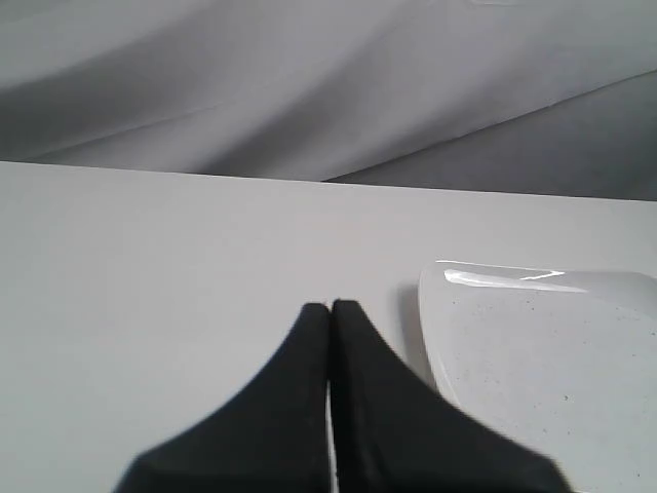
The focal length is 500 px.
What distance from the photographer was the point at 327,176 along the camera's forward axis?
34.42 inches

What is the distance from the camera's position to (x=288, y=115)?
81.6cm

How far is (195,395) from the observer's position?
0.354 metres

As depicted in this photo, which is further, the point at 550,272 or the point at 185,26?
the point at 185,26

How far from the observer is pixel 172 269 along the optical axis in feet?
1.584

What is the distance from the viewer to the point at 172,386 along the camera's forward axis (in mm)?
360

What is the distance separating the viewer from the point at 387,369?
0.085 m

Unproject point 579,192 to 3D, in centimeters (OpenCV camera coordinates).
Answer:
(42.0, -5.2, 84.6)

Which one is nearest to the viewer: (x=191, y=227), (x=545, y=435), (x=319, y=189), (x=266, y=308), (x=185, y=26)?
(x=545, y=435)

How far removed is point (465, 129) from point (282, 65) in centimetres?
30.8

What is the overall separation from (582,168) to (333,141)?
0.406 metres

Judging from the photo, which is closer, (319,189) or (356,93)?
(319,189)

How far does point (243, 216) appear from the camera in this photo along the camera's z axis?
22.83 inches

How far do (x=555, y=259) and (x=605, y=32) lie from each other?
0.392 m

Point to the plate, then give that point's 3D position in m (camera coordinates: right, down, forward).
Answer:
(544,371), at (0.166, 0.112, 0.389)

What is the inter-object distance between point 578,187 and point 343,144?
395 millimetres

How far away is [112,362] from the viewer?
14.89 inches

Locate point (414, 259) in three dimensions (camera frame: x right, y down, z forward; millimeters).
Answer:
(90, 36, 515)
